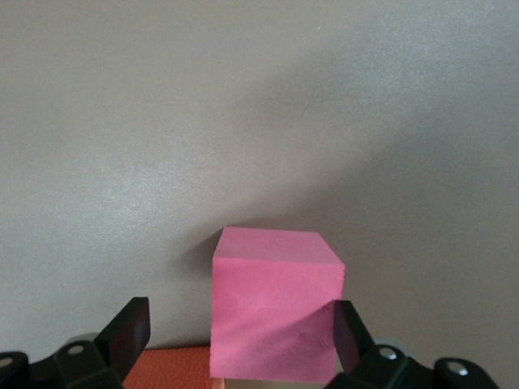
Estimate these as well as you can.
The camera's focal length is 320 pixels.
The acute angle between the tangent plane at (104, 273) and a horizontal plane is 0°.
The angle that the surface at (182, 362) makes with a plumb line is 3°.
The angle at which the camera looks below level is 82°.
